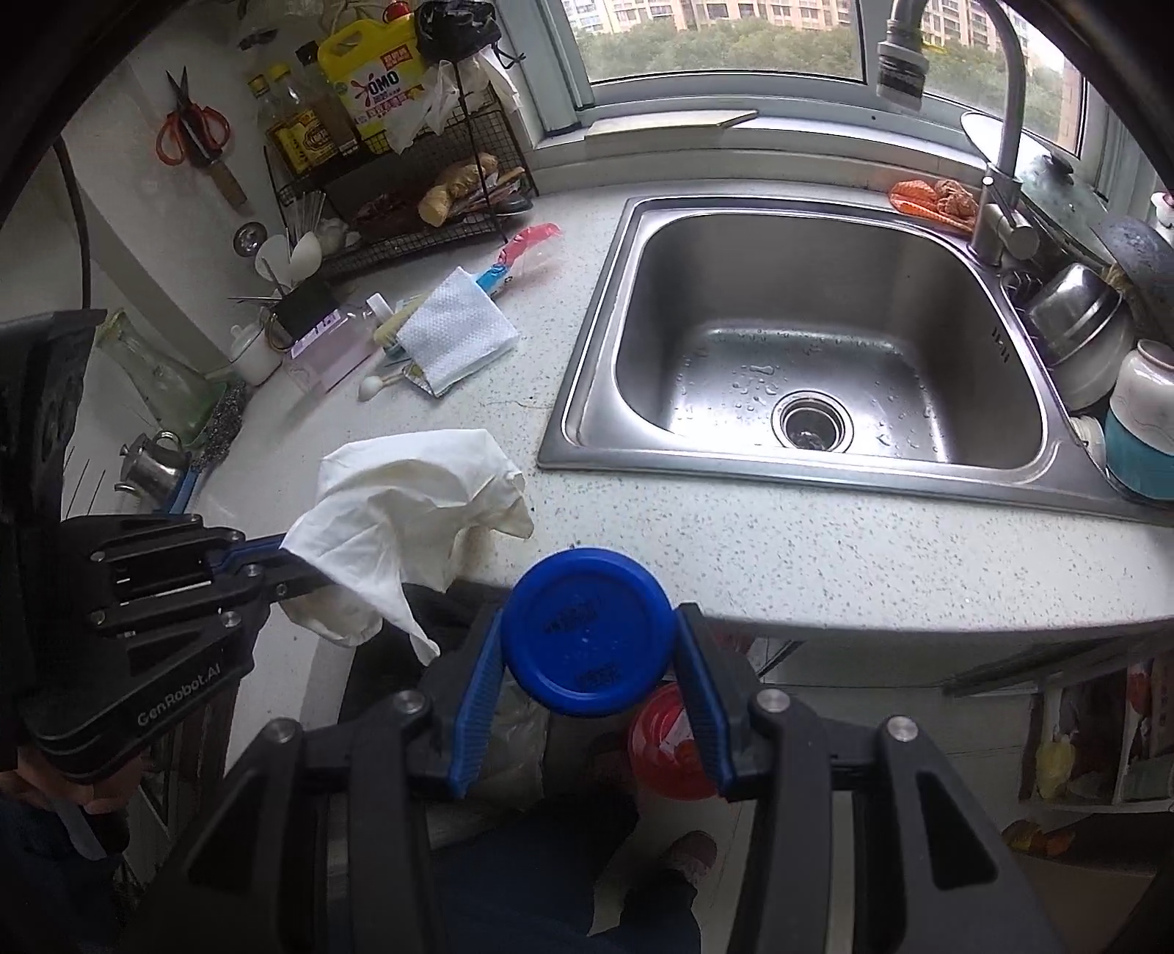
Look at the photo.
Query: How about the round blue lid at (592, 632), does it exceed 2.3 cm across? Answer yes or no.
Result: Yes
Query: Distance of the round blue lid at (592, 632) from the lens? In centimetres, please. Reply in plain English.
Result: The round blue lid at (592, 632) appears at a camera distance of 10.8 cm.
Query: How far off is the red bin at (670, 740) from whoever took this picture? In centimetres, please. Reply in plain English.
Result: In camera coordinates, the red bin at (670, 740) has a depth of 76.7 cm.
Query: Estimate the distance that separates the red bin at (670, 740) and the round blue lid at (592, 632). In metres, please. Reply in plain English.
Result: distance from the red bin at (670, 740) to the round blue lid at (592, 632) is roughly 0.802 m
